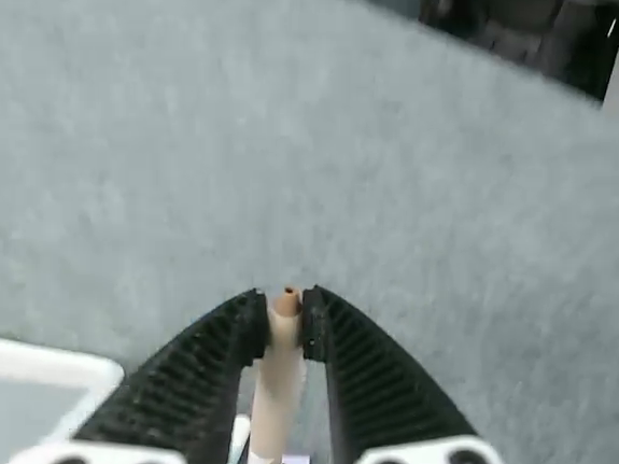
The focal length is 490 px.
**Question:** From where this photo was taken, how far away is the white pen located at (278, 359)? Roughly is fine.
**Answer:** 14 cm

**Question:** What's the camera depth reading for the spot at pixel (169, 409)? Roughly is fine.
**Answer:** 9 cm

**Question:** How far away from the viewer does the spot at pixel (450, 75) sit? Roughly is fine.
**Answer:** 34 cm

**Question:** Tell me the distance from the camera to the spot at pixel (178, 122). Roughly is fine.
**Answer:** 33 cm

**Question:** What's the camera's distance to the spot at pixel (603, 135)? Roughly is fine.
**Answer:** 34 cm

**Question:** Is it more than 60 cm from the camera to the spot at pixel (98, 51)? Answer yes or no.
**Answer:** No

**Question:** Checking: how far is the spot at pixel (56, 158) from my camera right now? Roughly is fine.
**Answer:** 32 cm

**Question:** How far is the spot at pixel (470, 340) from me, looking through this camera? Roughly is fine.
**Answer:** 30 cm

